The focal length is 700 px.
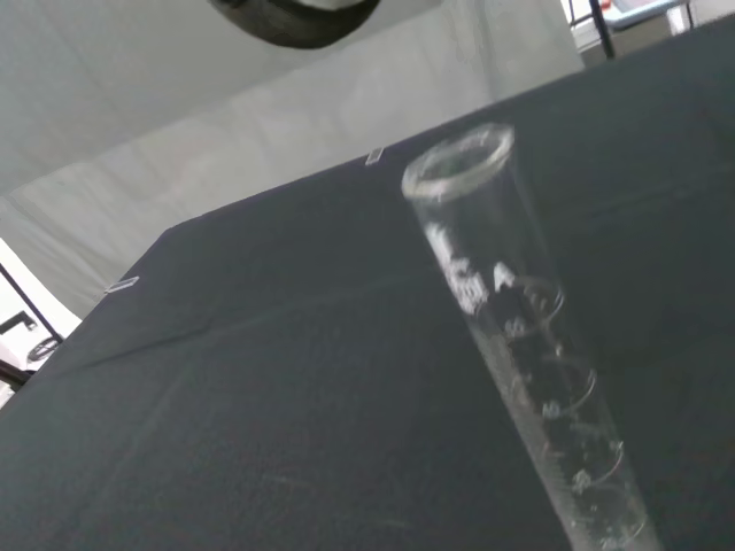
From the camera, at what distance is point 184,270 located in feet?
2.727

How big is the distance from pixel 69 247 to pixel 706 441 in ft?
7.918

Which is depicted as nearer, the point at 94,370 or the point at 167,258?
the point at 94,370

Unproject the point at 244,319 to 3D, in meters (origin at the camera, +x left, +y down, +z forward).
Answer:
(0.116, 0.040, 0.643)

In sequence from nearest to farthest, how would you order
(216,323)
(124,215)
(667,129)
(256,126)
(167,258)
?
(667,129) → (216,323) → (167,258) → (256,126) → (124,215)

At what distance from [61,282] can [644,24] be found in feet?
6.707

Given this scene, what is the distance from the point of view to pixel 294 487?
16.48 inches

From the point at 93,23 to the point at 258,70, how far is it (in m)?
0.461

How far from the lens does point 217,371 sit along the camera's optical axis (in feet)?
1.911

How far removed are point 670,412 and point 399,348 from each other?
7.69 inches

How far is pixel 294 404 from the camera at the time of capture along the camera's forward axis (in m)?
0.491

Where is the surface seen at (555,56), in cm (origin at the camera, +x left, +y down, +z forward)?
(-44.6, -53.3, 171.0)

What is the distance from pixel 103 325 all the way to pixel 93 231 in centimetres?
169.2

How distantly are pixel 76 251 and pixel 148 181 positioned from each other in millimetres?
456

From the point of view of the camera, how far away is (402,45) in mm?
1774

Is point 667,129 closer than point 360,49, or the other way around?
point 667,129

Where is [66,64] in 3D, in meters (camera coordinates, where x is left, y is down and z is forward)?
(0.858, -0.598, 1.995)

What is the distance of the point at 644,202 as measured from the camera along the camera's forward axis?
0.512 m

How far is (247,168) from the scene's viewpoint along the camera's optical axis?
208.0 centimetres

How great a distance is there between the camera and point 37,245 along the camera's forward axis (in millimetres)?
2447

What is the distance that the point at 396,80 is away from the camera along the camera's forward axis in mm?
1832

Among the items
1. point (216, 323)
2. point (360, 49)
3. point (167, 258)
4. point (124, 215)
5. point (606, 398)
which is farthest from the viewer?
point (124, 215)

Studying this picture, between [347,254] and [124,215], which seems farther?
[124,215]
